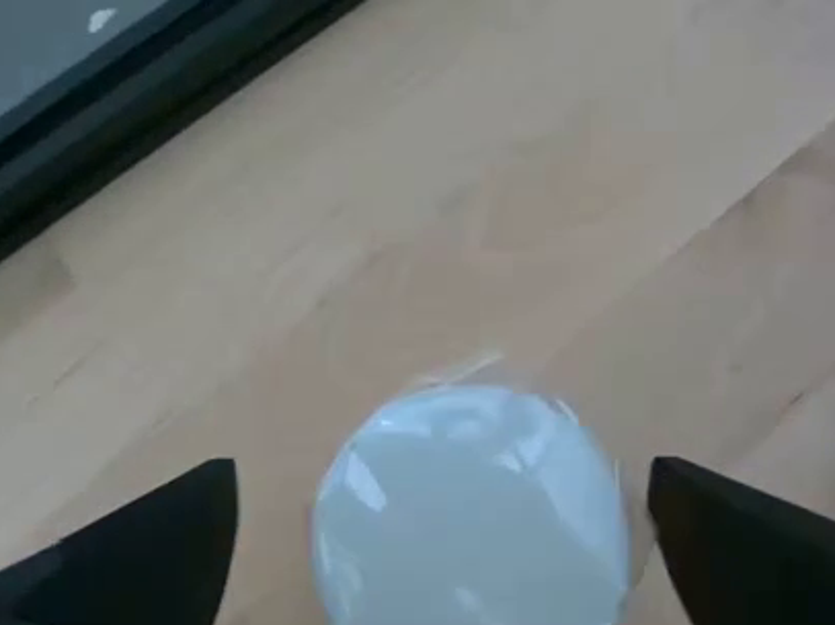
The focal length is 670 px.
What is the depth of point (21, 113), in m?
0.17
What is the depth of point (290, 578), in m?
0.15
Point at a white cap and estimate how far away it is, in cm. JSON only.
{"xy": [468, 544], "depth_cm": 9.2}
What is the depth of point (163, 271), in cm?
17.5
